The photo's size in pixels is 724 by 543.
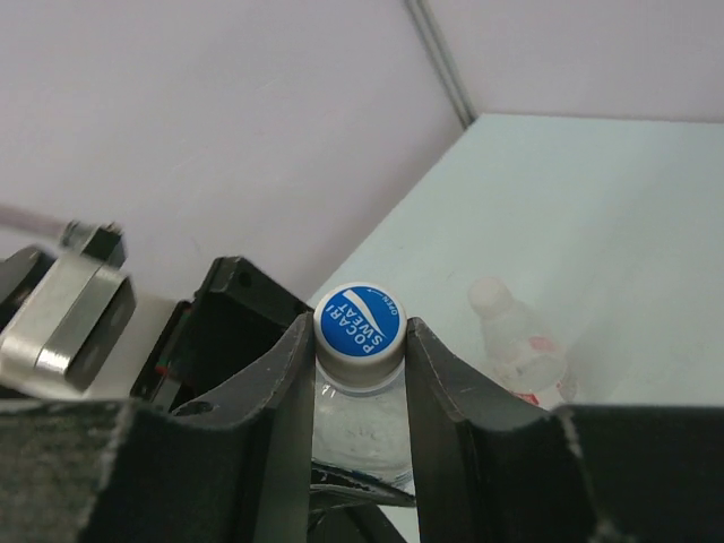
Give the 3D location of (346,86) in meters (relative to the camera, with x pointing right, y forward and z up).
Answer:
(-0.038, 0.831, 0.354)

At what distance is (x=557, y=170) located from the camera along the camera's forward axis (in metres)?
0.734

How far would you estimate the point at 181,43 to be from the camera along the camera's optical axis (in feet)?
2.185

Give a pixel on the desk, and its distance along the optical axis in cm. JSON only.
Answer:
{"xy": [611, 226], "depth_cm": 60.8}

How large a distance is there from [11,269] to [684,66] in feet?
2.581

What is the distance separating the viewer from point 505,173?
0.800m

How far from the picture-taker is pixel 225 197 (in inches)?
30.48

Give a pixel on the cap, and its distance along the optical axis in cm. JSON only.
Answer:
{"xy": [359, 320], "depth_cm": 13.2}

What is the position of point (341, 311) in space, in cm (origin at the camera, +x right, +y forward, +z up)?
(-0.8, 13.4, -1.1)

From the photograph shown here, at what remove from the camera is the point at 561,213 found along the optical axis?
0.670 m

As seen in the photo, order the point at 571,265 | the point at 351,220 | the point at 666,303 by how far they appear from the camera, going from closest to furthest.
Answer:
the point at 666,303 < the point at 571,265 < the point at 351,220

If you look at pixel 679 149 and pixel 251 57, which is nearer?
pixel 679 149

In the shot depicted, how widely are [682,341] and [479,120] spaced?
0.644 m

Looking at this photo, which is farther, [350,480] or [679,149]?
[679,149]

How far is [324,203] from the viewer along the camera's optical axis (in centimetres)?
88.2

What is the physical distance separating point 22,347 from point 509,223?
67.3 centimetres

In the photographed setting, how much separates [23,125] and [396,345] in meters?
0.704

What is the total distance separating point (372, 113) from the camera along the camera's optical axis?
87.9cm

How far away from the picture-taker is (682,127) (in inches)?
25.56
